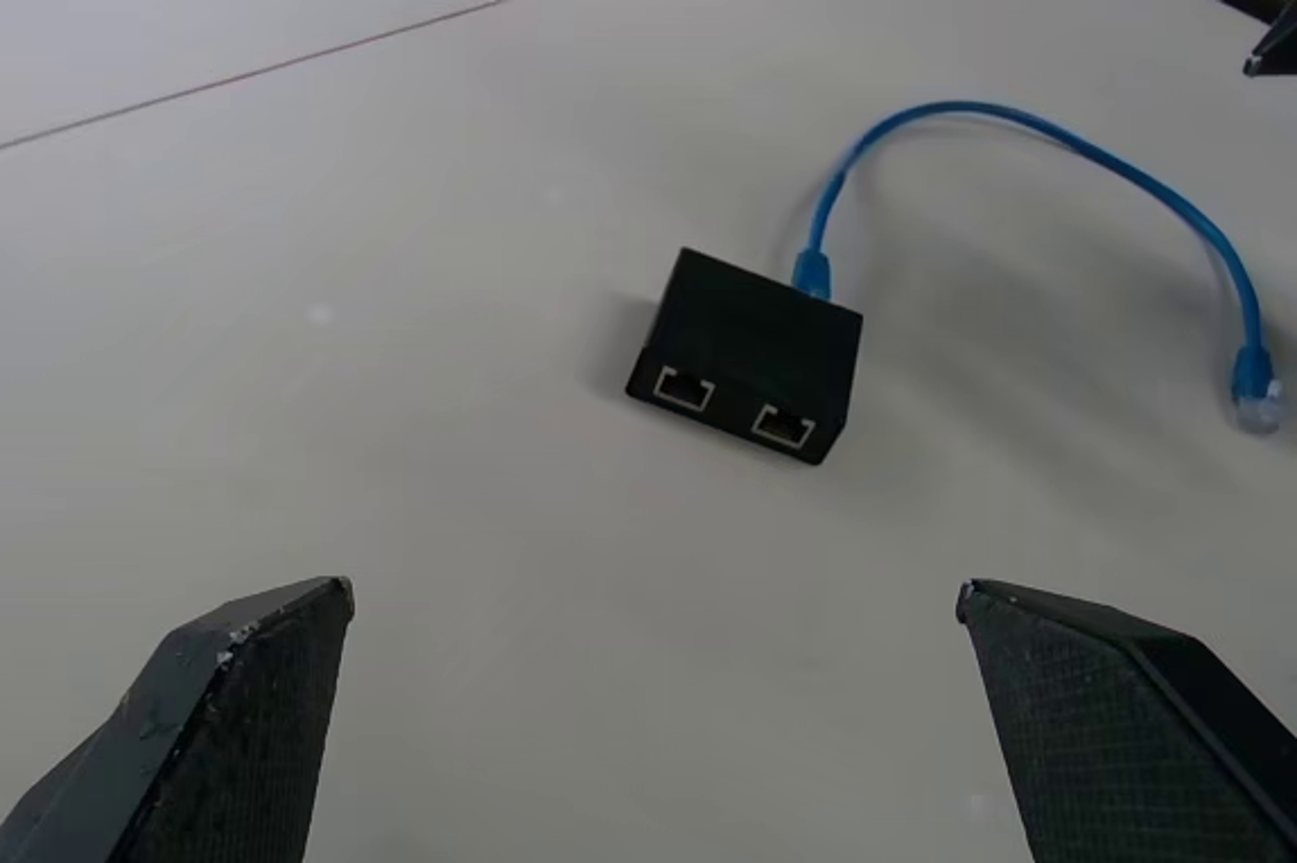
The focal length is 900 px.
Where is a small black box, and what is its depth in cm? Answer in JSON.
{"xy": [746, 355], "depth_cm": 23.0}
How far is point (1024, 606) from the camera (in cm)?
8.9
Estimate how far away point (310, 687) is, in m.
0.089
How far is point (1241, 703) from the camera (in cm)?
6.7
